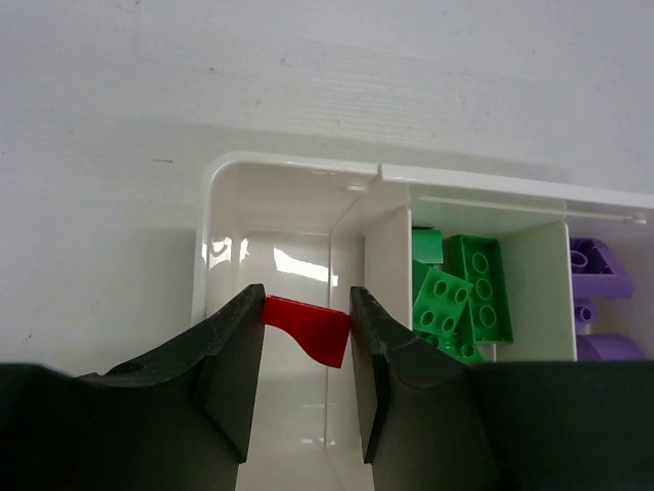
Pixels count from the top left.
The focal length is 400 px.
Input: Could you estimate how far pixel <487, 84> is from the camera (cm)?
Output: 28.6 cm.
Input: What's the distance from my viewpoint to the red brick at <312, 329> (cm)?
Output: 14.3 cm.
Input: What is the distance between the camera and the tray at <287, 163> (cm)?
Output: 14.6 cm.
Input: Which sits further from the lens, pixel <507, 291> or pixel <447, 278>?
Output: Pixel <507, 291>.
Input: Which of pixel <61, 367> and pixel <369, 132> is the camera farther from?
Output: Pixel <369, 132>.
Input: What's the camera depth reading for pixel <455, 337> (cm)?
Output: 23.3 cm.
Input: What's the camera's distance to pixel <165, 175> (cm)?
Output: 22.6 cm.
